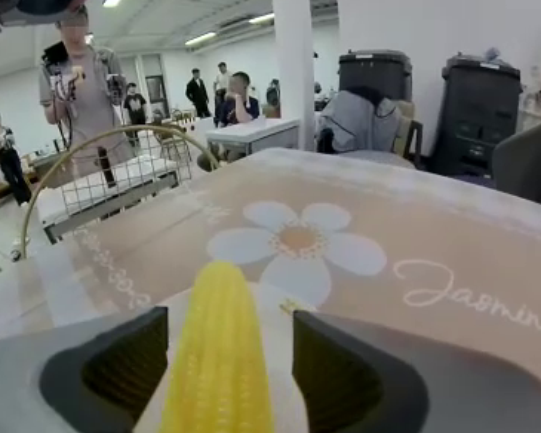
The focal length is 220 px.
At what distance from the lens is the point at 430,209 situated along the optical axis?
0.933ft

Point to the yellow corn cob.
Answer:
(208, 424)

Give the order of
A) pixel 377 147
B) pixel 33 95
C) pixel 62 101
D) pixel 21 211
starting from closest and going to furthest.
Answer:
pixel 62 101 → pixel 377 147 → pixel 21 211 → pixel 33 95

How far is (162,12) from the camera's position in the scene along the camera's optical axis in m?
2.86

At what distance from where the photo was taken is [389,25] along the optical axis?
167.4cm

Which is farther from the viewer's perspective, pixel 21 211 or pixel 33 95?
pixel 33 95

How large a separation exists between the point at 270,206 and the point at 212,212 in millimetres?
78

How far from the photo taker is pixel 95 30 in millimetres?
2615

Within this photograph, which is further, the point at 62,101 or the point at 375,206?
the point at 62,101

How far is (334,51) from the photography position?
4015mm

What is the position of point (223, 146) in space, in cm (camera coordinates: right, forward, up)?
(-35.4, 163.0, 54.3)

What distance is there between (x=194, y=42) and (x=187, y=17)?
89.3cm

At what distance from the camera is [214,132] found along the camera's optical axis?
63.87 inches

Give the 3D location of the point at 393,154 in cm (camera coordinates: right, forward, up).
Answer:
(67.2, 114.6, 32.0)

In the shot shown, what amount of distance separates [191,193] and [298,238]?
0.19 meters

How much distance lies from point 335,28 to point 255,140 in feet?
14.06

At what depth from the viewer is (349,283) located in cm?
18.9

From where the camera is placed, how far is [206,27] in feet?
12.64
